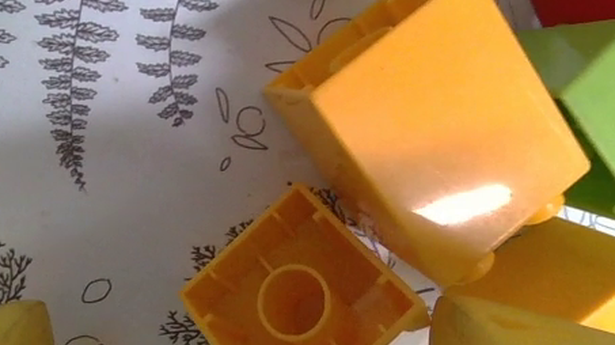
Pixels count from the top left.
**Question:** If the photo were cut vertically halfway between the green brick at (599, 67) and the orange-yellow lego at (424, 113), would the orange-yellow lego at (424, 113) be on the right or left piece?
**Answer:** left

**Question:** Would a leftward swipe starting at the green brick at (599, 67), as seen by the camera, head toward the orange-yellow lego at (424, 113)?
**Answer:** yes

